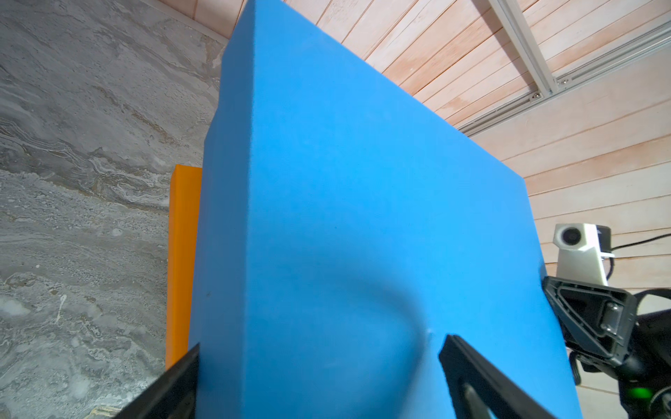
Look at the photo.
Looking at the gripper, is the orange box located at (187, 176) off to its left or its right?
Left.
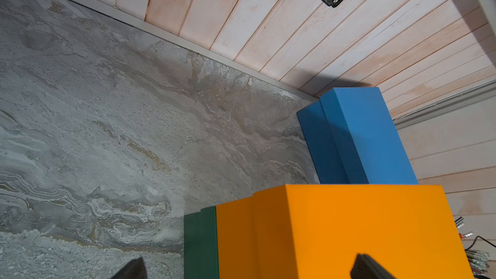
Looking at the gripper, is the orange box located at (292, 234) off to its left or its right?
Right.
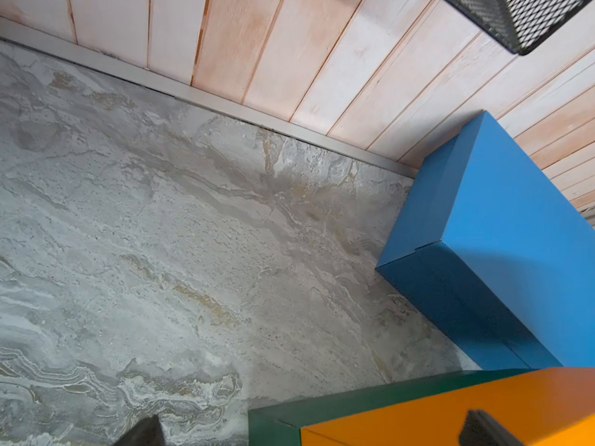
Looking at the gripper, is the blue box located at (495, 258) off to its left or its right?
Right.
